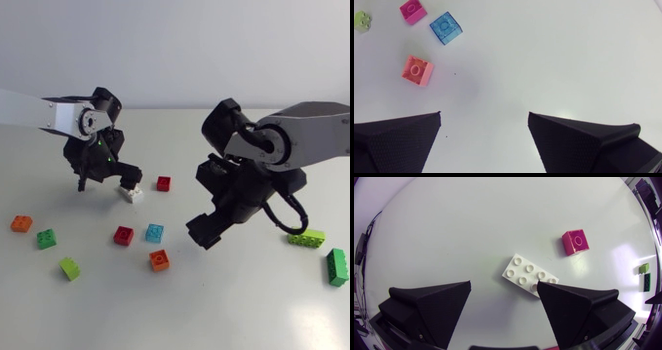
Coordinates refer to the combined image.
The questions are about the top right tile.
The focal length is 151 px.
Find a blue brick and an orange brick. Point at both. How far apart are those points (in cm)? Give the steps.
Blue brick: at (447, 27), depth ≈ 18.0 cm
Orange brick: at (418, 70), depth ≈ 18.3 cm
Difference across the image ≈ 6.7 cm
Depth difference = 18.3 − 18.0 = 0.3 cm
Distance = √(difference across the image² + depth difference²) = √(6.7² + 0.3²) = 6.7 cm
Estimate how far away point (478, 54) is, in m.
0.193
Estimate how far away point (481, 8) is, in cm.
20.0
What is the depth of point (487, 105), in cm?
18.6
